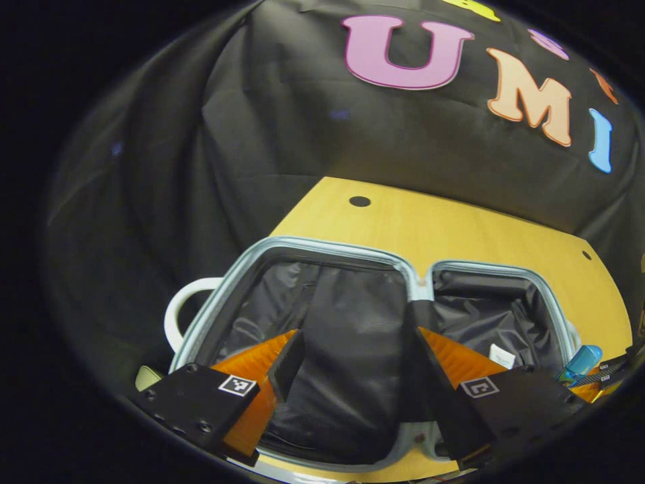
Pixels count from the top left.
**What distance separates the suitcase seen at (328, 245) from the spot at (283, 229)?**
7.5 inches.

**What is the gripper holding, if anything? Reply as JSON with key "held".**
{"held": null}

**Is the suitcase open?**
Yes, it's open.

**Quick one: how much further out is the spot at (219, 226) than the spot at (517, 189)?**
12.4 inches.

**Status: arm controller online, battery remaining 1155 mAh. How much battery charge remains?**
1155 mAh

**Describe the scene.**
An open suitcase with a dark lining lies on a light wooden table, seen through a wide-angle lens. Two gripper fingers with orange parts and square black-and-white markers reach in from the bottom. Behind the table hangs dark fabric with large colorful letters on it.

